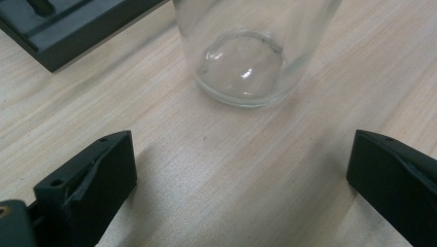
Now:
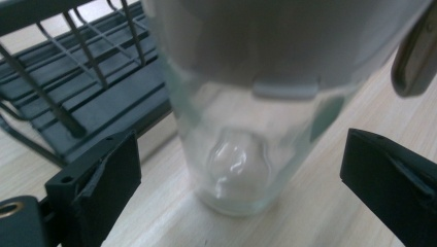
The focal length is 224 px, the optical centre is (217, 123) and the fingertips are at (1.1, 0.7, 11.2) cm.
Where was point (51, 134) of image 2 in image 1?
[8, 10]
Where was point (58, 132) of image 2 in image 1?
[18, 8]
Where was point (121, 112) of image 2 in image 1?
out of view
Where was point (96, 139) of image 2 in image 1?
[69, 20]
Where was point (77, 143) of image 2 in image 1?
[44, 23]
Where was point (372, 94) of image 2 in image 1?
out of view
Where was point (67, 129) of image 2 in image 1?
[30, 5]
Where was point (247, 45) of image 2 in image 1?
out of view
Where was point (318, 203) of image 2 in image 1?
[346, 100]
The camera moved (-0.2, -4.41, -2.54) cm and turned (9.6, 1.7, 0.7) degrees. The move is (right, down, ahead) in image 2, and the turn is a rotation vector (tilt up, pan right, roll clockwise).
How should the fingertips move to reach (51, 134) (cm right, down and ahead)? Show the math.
In image 1: (8, 10)
Lens distortion: small
With the camera's turn undone = (8, 10) rotated by (-9.6, -1.7, -0.7) degrees = (9, 54)
Shift in y = 54 - 134 = -80 px
Pixels from centre = 54 - 123 = -69 px
Depth = (focal length * move down - pixels from centre * move ahead) / shift = (224 * (-4.41) - (-69) * (-2.54)) / (-80) = (-987.84 - 175.26) / (-80) = -1163.1 / (-80) = 14.5 cm
Right of the camera: about -10.9 cm
Down from the camera: about 0.7 cm
Offset = (right, down, depth) - fingertips = (-10.9, 0.7, 14.5) - (1.1, 0.7, 11.2) = (-12.0, 0.0, 3.3) cm
Between the fingers? no
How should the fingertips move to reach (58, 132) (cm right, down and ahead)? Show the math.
In image 1: (18, 8)
Lens distortion: small
With the camera's turn undone = (18, 8) rotated by (-9.6, -1.7, -0.7) degrees = (19, 52)
Shift in y = 52 - 132 = -80 px
Pixels from centre = 52 - 123 = -71 px
Depth = (focal length * move down - pixels from centre * move ahead) / shift = (224 * (-4.41) - (-71) * (-2.54)) / (-80) = (-987.84 - 180.34) / (-80) = -1168.18 / (-80) = 14.6 cm
Right of the camera = (x - centre x) * depth / focal length = (58 - 217) * 14.6 / 224 = -10.4 cm
Down from the camera = (y - centre y) * depth / focal length = (132 - 123) * 14.6 / 224 = 0.6 cm
Offset = (right, down, depth) - fingertips = (-10.4, 0.6, 14.6) - (1.1, 0.7, 11.2) = (-11.5, -0.1, 3.4) cm
Between the fingers? no
